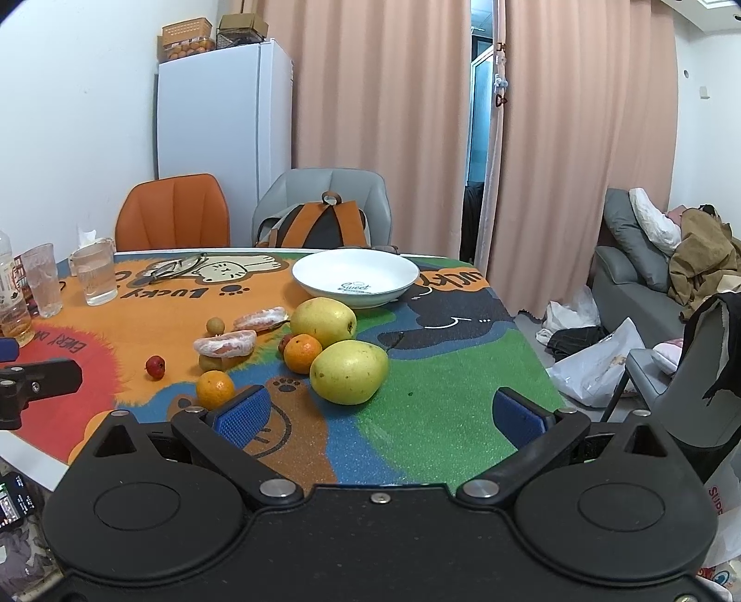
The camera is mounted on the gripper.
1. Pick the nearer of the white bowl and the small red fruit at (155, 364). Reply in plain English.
Depth-wise, of the white bowl and the small red fruit at (155, 364), the nearer is the small red fruit.
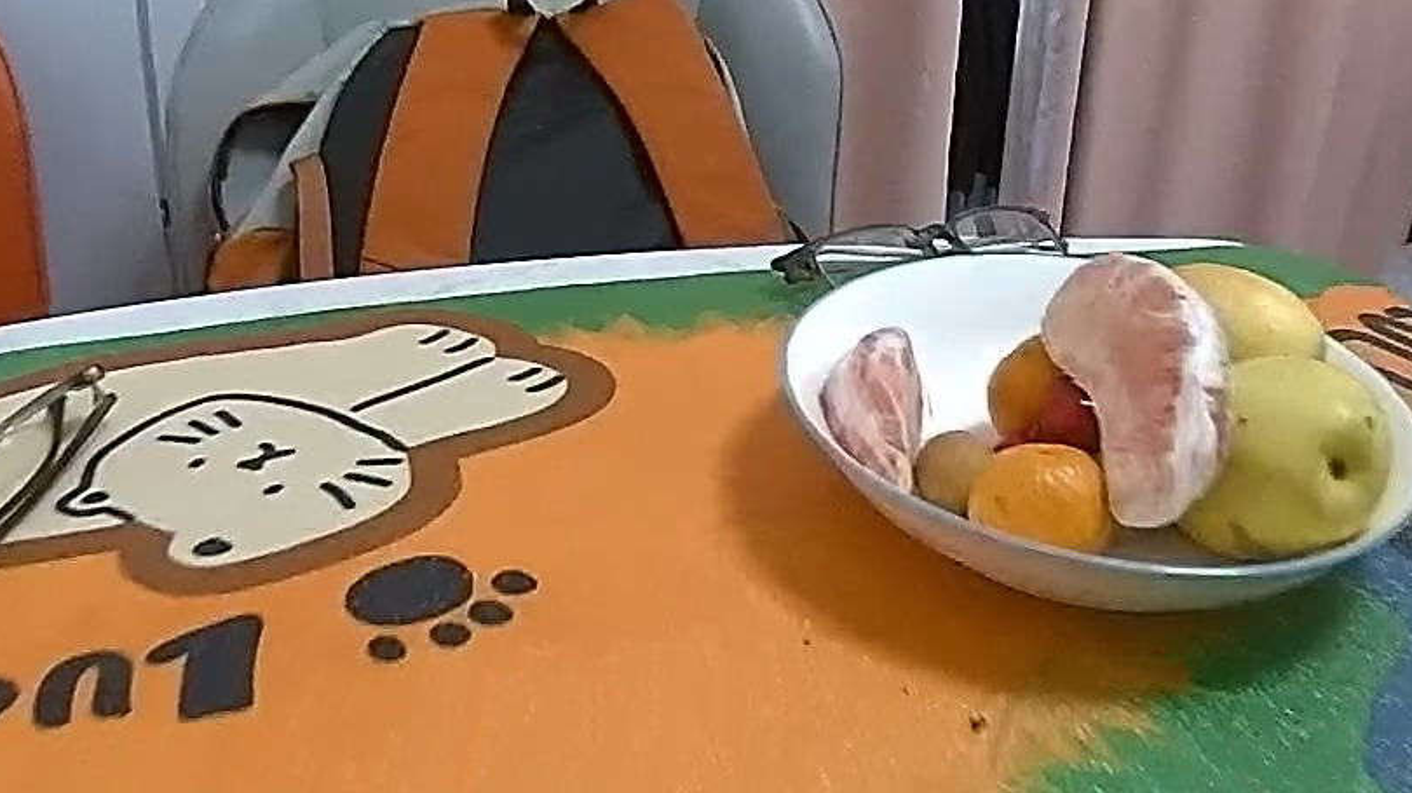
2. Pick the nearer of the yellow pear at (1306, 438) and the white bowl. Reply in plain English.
Depth-wise, of the yellow pear at (1306, 438) and the white bowl, the nearer is the yellow pear.
